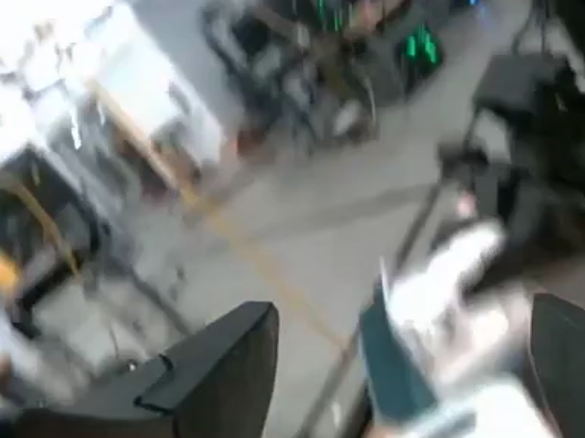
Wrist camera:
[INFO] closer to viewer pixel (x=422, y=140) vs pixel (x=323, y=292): Pixel (x=323, y=292)
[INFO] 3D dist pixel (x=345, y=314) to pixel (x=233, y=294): 3.8 feet
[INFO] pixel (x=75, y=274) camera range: 9.4 feet
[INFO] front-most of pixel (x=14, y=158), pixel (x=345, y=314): Pixel (x=345, y=314)
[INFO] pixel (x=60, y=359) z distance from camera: 9.6 feet
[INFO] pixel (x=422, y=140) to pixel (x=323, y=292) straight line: 4.8 feet
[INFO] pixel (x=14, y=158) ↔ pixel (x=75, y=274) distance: 2.2 feet
